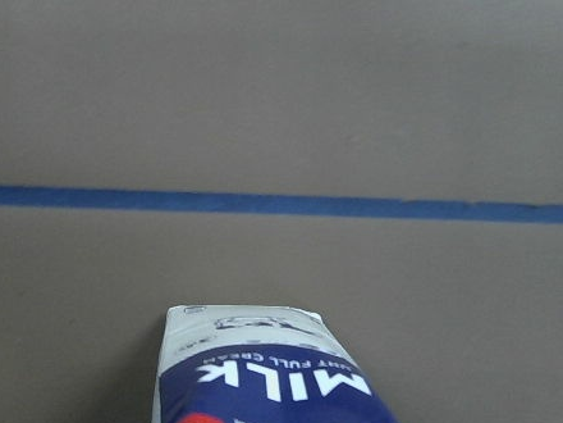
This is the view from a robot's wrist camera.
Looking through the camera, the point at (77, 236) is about 12.3 inches away.
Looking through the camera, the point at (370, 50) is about 13.2 inches away.
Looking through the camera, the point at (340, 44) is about 13.1 inches away.
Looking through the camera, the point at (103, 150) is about 12.4 inches away.
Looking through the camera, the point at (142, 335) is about 12.4 inches away.
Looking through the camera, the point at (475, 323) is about 13.4 inches away.
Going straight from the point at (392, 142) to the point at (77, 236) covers 7.1 inches.
